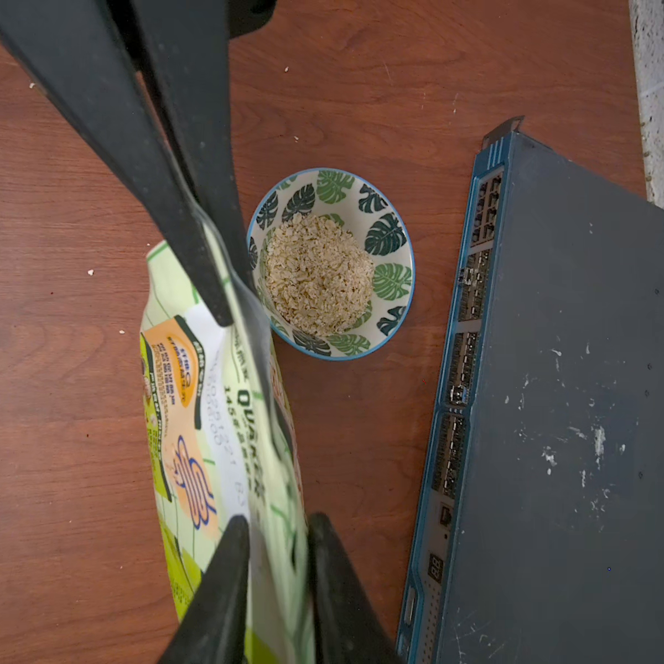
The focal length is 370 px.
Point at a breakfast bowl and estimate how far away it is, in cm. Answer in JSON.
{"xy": [388, 231], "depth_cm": 27.6}
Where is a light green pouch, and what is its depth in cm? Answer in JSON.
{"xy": [206, 437], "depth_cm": 11.9}
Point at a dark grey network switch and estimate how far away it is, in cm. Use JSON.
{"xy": [586, 403], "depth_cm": 32.5}
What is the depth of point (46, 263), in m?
0.254
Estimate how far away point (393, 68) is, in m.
0.349
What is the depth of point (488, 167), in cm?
34.0
